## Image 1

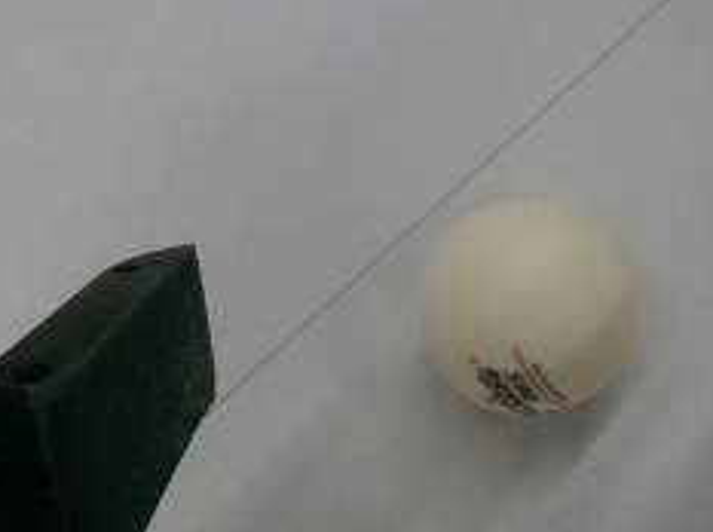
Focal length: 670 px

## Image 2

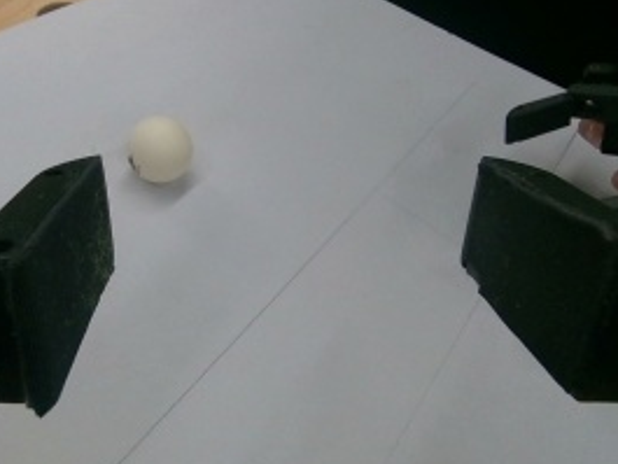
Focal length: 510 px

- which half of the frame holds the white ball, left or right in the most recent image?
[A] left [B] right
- A
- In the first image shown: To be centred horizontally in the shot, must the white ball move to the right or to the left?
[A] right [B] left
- B
